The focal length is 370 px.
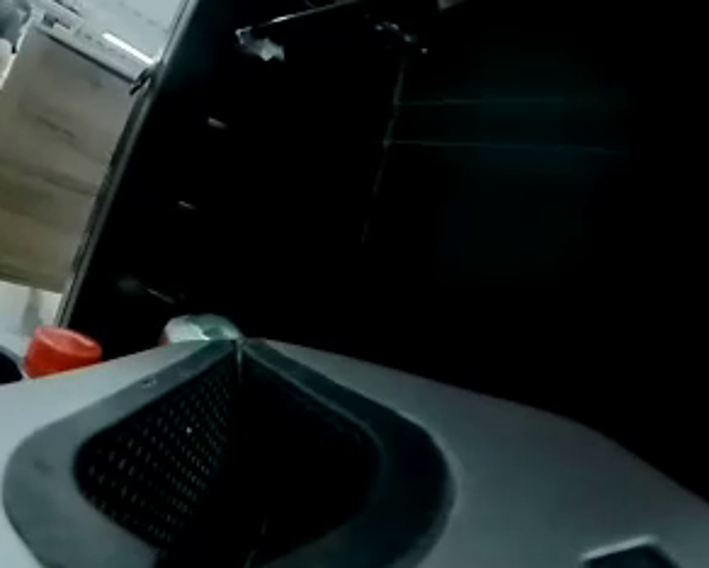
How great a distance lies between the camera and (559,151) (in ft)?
1.12

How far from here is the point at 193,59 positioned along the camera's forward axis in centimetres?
20.8

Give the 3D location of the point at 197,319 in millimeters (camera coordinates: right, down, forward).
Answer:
(-99, 27, 232)

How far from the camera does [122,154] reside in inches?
7.58

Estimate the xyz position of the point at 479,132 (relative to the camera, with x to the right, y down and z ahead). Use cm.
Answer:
(14.2, -15.4, 38.2)

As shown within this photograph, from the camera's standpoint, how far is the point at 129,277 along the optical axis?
22.2cm

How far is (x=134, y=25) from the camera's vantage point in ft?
11.35

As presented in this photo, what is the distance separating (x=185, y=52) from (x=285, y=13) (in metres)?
0.12

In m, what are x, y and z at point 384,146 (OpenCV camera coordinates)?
(0.043, -0.165, 0.441)

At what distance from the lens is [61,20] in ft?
10.41

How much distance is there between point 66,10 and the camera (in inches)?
118.77

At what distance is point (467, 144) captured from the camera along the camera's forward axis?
0.39 meters

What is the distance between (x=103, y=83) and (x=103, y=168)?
20.2 cm

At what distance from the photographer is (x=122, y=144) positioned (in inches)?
7.80
